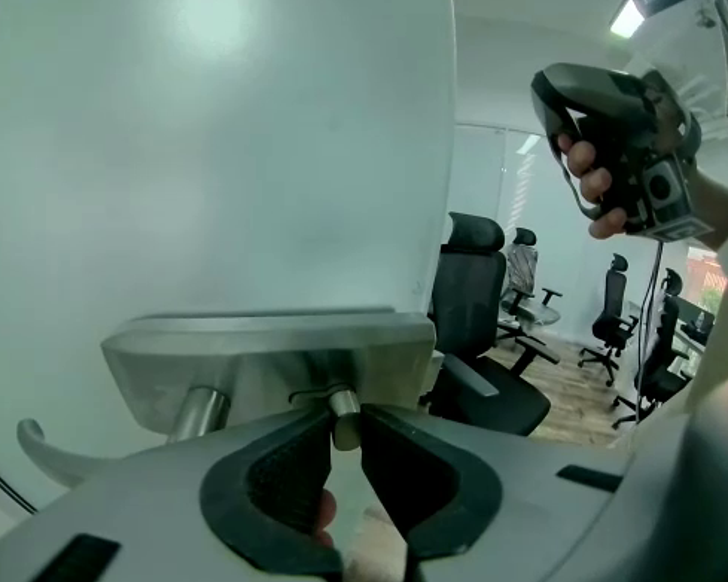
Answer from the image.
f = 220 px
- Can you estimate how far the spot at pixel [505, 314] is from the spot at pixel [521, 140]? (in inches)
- Roughly 82.5in.
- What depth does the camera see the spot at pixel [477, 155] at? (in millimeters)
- I'd estimate 2347mm.
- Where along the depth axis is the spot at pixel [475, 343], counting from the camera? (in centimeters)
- The spot at pixel [475, 343] sits about 103.8cm away.
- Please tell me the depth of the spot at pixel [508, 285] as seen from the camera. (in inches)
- The depth is 82.5in.
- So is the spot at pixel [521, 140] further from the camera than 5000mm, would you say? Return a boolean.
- False
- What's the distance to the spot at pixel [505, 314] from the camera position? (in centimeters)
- The camera is 210.7cm from the spot at pixel [505, 314].
